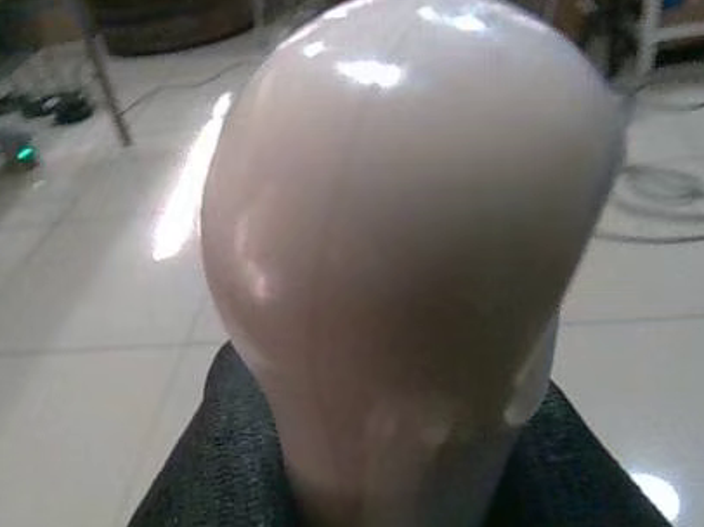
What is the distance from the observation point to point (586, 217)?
0.070 metres

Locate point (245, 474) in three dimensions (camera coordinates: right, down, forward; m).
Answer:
(-0.010, 0.019, 0.063)

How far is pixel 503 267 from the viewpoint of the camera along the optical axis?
0.061 m

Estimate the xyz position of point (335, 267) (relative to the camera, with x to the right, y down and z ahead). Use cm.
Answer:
(-0.1, 0.0, 6.1)

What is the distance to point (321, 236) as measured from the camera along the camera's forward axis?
61 millimetres

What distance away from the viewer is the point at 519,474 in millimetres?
67

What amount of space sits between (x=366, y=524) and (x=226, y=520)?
12 mm

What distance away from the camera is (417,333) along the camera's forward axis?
0.203 ft

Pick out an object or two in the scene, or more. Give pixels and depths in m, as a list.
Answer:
- pale knob (417,236): 0.060 m

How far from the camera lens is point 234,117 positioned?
0.228 ft

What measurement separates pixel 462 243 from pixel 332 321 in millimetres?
13

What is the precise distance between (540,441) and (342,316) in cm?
2.4

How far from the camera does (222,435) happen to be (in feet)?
0.217

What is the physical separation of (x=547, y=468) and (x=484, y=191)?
1.06 inches

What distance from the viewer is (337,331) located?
62 mm
